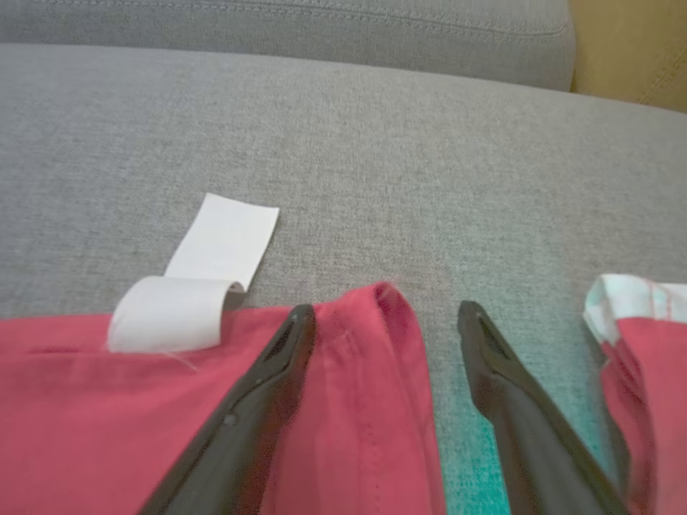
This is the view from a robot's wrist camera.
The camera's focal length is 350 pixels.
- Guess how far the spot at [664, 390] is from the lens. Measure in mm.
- Roughly 70 millimeters.
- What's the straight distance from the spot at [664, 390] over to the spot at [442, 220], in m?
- I'd say 0.083 meters.
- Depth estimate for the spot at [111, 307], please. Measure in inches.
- I'd estimate 4.2 inches.
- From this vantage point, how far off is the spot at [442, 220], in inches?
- That's 5.1 inches.
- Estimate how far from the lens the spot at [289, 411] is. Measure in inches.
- About 3.2 inches.
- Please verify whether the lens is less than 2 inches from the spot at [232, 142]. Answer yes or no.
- No
